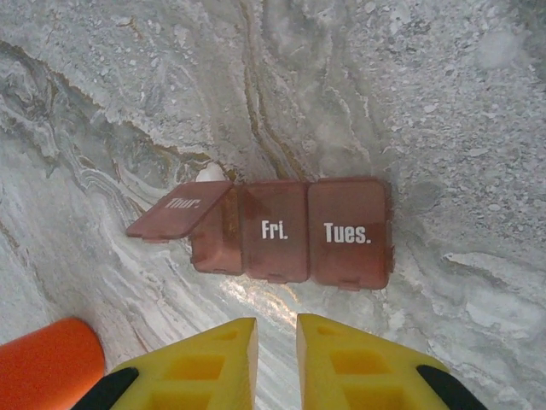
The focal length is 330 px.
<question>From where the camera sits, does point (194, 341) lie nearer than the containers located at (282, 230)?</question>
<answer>Yes</answer>
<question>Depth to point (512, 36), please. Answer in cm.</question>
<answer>Roughly 11.0cm</answer>
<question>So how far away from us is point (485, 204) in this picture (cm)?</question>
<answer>Roughly 11.9cm</answer>
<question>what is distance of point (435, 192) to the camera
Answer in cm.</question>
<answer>Roughly 12.5cm</answer>
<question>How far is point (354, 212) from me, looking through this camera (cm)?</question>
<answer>Roughly 11.7cm</answer>
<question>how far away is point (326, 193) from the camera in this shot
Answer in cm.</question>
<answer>Roughly 12.1cm</answer>
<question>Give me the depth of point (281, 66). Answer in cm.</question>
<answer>Roughly 14.6cm</answer>
